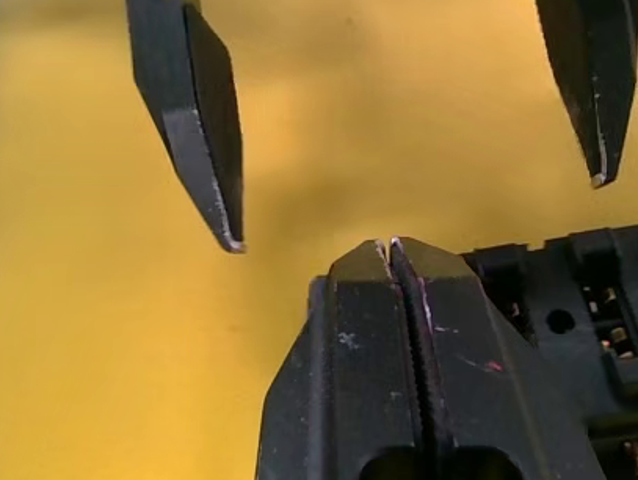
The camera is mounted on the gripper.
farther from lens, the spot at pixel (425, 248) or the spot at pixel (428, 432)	The spot at pixel (425, 248)
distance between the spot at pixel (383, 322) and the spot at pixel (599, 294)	57 millimetres
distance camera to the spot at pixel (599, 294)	108 millimetres
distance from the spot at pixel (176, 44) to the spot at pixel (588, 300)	88 millimetres
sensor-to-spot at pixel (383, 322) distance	70 millimetres
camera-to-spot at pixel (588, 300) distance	108 millimetres
